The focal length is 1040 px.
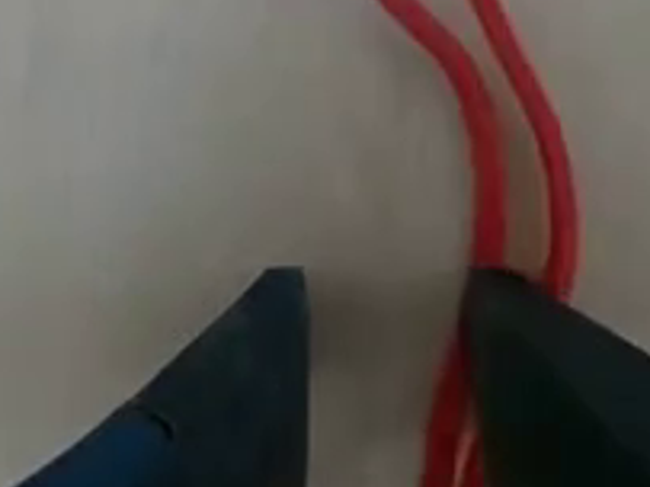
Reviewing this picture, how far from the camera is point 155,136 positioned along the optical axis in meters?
0.101

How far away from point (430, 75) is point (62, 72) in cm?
3.6

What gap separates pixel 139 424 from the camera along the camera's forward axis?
2.84 inches

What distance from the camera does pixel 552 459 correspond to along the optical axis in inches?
3.30

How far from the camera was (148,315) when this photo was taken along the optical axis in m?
0.104

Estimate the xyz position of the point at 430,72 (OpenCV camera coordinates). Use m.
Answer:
(0.010, -0.017, 0.100)

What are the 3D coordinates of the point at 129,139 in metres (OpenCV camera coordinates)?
(-0.019, -0.010, 0.102)

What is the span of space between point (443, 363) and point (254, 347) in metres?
0.025

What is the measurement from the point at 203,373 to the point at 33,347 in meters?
0.031

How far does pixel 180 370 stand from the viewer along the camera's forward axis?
0.082 m

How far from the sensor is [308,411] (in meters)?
0.097

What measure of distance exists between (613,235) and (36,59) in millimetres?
59

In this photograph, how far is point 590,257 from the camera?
0.103 m

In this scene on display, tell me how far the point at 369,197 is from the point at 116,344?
1.15 inches

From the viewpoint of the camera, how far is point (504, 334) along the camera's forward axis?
94 mm

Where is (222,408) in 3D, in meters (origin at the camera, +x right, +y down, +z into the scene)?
(-0.007, 0.012, 0.075)

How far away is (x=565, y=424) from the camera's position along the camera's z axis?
81 millimetres
